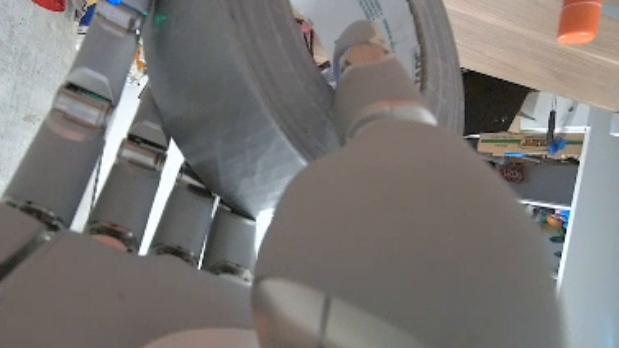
- Report the depth value at the spot at [549, 138]. Measure in inches.
- 77.6 inches
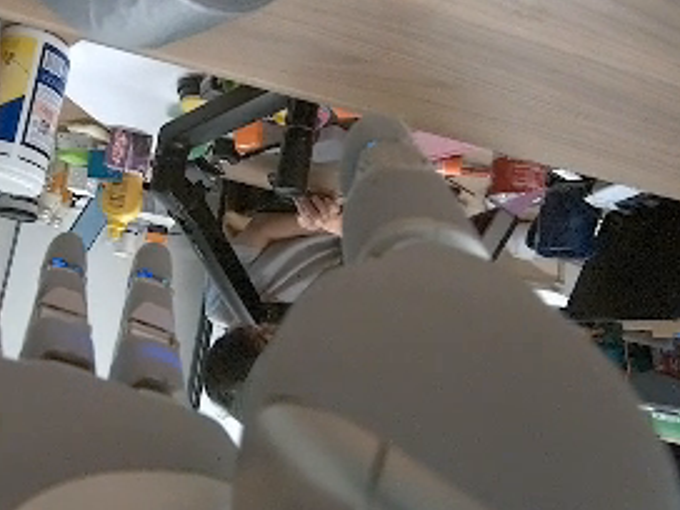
- Report the depth value at the spot at [511, 256]. Measure in inches.
- 51.2 inches
